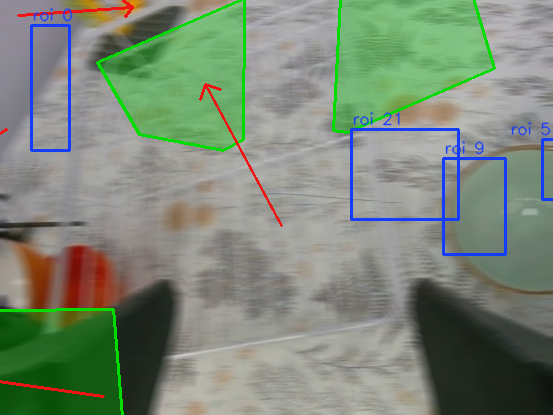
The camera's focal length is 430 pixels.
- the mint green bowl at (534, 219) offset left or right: 0.200 m to the right
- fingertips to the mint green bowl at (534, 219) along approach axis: 0.158 m
